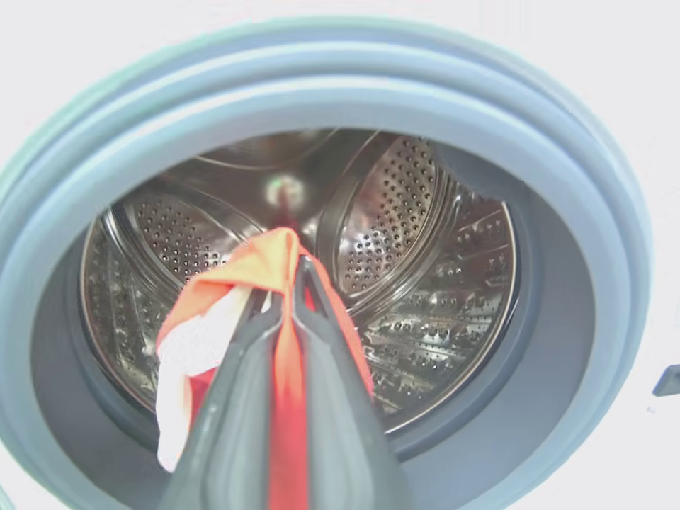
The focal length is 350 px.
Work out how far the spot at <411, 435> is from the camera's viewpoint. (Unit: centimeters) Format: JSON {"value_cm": 32.4}
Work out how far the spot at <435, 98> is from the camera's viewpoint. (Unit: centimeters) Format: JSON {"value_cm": 12.1}
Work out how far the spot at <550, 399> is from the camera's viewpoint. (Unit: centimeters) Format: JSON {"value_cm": 24.1}
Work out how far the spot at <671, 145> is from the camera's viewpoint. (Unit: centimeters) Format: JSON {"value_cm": 14.3}
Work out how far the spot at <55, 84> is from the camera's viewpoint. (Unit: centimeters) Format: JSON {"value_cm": 10.3}
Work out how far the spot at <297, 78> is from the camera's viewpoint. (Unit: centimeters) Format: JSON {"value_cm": 11.5}
